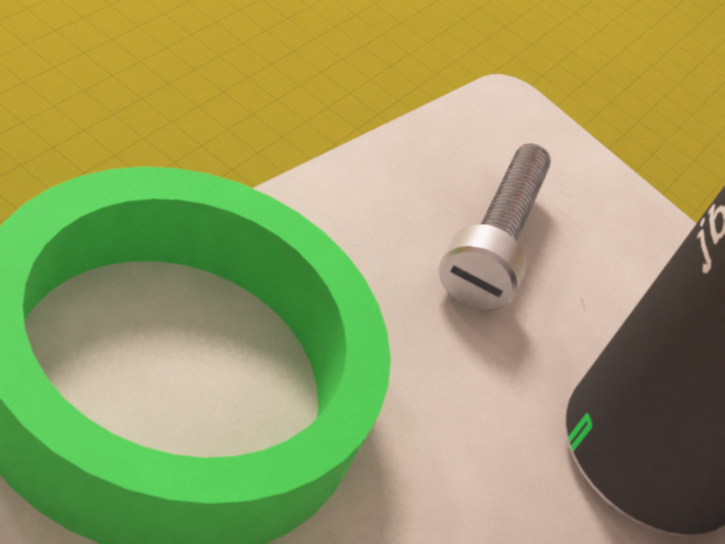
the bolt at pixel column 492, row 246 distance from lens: 13 inches
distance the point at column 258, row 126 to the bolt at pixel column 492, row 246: 3 inches
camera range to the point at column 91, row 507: 10 inches
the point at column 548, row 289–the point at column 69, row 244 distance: 6 inches
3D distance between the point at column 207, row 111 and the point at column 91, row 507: 6 inches
